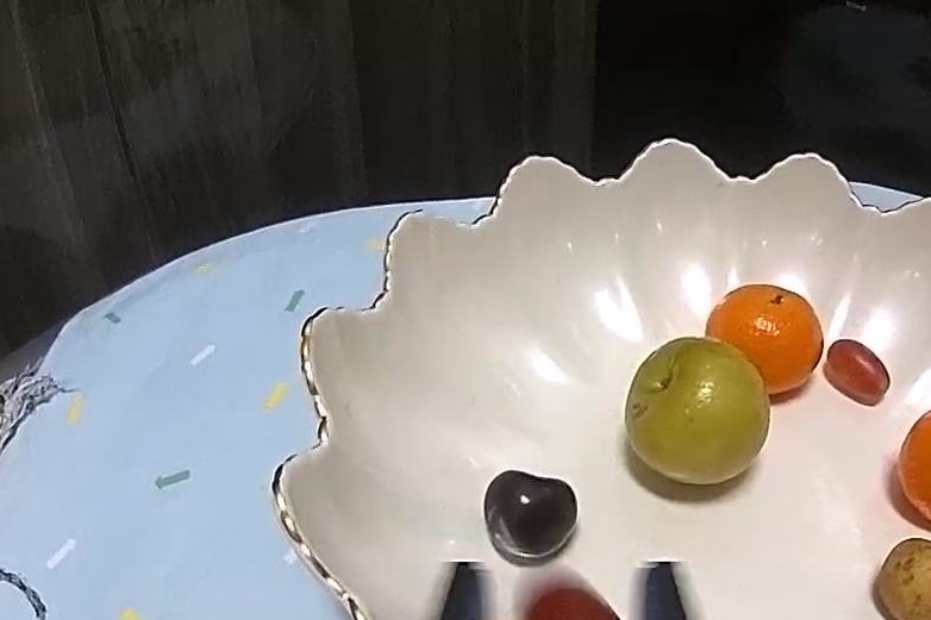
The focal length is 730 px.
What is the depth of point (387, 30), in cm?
47.8
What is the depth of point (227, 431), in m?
0.270
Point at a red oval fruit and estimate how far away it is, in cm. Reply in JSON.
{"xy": [851, 364], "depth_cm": 27.5}
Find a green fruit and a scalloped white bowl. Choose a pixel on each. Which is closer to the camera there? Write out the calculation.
Green fruit: pixel (699, 401), depth ~ 22.2 cm
Scalloped white bowl: pixel (507, 332), depth ~ 27.5 cm
Comparison: 22.2 < 27.5
Answer: green fruit
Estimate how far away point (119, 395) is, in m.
0.279
